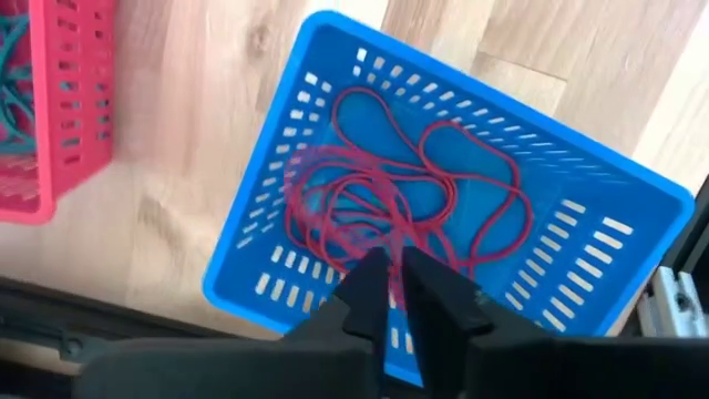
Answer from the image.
With the red basket at (70, 43) as the fixed target, is the blue basket at (612, 210) moved down or up in the image? Answer: Up
Which sideways move, left or right, gets the gripper away from the blue basket at (612, 210)? Answer: Left
Is the gripper positioned left of the red basket at (70, 43)? True or false? Answer: False
